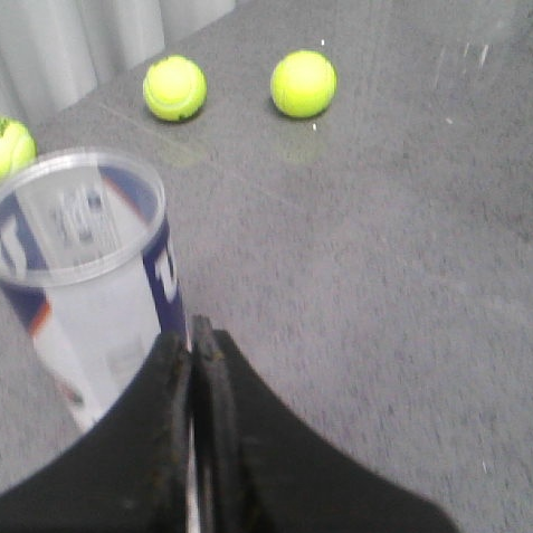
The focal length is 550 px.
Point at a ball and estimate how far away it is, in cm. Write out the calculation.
Pixel: (304, 78)
Edge pixels: (303, 50), (303, 117)
Span in the image = 117 - 50 = 67 px
Real span ≈ 6.5 cm
Distance = focal length · real span / span in the image = 550 · 6.5 / 67 = 53.4 cm
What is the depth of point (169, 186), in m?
0.525
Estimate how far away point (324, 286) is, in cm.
42.6
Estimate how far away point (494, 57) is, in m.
0.619
